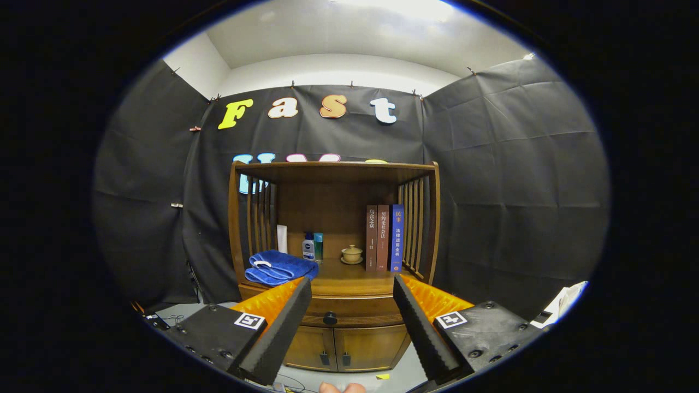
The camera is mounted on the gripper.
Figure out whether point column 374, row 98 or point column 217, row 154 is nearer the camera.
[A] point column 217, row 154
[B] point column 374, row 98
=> A
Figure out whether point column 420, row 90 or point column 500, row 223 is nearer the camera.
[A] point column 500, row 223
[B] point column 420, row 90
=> A
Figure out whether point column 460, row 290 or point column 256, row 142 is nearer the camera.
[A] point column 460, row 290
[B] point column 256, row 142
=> A
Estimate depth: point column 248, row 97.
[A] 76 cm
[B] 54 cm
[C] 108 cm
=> C
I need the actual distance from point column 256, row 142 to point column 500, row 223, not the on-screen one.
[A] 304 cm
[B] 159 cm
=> B
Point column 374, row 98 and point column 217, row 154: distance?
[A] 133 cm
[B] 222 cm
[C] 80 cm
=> A
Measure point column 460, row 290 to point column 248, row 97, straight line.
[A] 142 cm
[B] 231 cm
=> B
